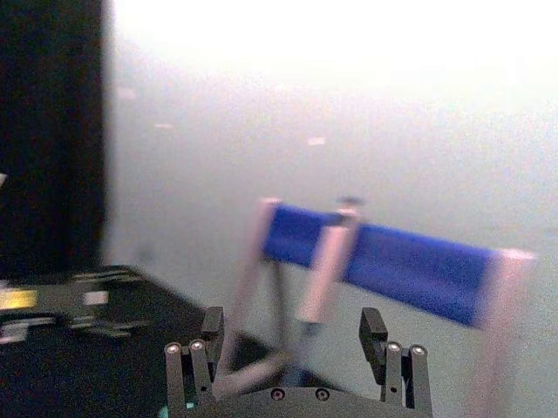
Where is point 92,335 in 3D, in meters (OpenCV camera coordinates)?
(-0.204, 0.141, 0.377)

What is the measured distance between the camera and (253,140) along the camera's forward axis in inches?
24.44

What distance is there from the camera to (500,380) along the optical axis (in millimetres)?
266

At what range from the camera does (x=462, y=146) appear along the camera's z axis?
1.318 feet

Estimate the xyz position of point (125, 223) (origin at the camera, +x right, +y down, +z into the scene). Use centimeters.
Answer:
(-41.5, 3.9, 93.6)

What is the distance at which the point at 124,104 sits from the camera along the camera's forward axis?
2.966ft

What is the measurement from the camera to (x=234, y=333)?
1.444 ft

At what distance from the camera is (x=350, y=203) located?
1.182 feet

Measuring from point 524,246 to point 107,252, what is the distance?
1000 mm

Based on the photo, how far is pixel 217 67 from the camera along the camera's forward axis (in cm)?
67.0

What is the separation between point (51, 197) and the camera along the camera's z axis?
914 mm

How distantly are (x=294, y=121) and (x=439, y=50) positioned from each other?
0.229 meters

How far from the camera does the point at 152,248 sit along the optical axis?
856 millimetres

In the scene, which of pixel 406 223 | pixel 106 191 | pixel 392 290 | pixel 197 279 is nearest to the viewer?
pixel 392 290

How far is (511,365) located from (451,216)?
174mm

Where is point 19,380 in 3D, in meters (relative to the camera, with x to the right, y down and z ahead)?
(-0.331, 0.221, 0.439)

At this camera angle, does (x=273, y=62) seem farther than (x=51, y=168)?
No

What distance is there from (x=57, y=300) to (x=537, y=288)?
0.519 meters

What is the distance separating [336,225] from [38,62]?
90.0cm

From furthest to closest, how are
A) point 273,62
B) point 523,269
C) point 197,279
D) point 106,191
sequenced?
point 106,191 → point 197,279 → point 273,62 → point 523,269

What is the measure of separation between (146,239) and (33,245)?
32.0cm

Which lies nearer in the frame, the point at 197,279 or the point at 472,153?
the point at 472,153

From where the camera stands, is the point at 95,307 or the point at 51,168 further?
the point at 51,168
